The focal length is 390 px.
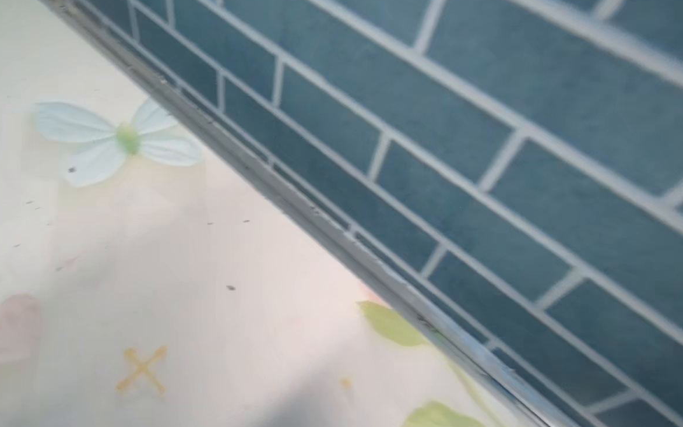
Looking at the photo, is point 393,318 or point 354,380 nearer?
point 354,380

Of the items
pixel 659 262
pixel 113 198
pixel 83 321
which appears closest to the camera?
pixel 83 321

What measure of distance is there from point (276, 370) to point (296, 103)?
18.0 centimetres

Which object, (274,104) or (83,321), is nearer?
(83,321)

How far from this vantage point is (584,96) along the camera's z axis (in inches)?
7.46

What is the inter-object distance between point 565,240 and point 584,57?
3.23 inches

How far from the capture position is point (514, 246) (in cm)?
23.8

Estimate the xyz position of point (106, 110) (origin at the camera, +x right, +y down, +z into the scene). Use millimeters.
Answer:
(-167, -68, 267)

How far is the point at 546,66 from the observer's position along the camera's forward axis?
0.192 m

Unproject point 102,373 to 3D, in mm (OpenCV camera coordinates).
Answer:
(-108, 67, 157)

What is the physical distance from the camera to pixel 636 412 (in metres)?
0.239

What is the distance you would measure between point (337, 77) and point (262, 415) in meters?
0.191

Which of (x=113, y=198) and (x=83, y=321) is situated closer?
(x=83, y=321)

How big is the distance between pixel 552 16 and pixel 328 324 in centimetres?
15.9

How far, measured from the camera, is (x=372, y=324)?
21.6 centimetres

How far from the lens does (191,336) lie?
7.11 inches

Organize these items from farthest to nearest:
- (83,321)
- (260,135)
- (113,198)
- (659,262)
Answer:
1. (260,135)
2. (113,198)
3. (659,262)
4. (83,321)

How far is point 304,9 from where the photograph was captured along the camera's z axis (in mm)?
252

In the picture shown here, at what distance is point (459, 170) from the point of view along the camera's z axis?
9.39 inches

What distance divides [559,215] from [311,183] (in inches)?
6.66

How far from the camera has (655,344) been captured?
0.217 meters

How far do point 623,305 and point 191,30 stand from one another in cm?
34.0

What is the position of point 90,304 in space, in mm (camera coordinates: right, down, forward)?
(-125, 42, 175)
